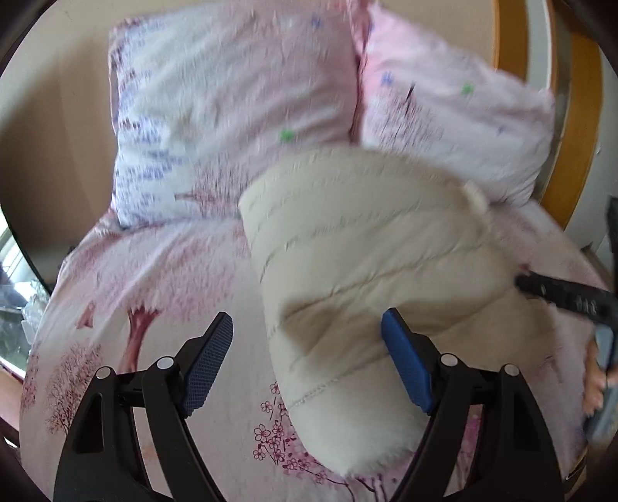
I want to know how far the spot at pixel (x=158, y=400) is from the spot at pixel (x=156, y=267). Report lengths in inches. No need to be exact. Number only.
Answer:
10
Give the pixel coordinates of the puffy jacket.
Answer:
(x=370, y=270)
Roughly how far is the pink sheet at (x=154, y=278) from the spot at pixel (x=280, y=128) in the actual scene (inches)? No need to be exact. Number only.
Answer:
10
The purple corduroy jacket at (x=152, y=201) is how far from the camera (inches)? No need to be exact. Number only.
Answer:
not in view
